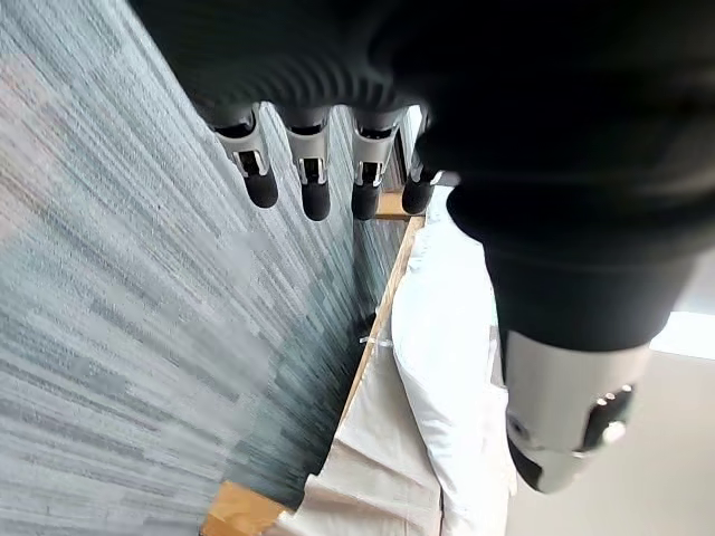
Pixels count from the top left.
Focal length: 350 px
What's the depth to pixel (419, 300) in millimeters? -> 1047 millimetres.
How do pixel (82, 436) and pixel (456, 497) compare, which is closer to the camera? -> Pixel (82, 436).
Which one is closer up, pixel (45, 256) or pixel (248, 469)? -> Pixel (45, 256).
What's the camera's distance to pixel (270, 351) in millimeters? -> 1035 millimetres.
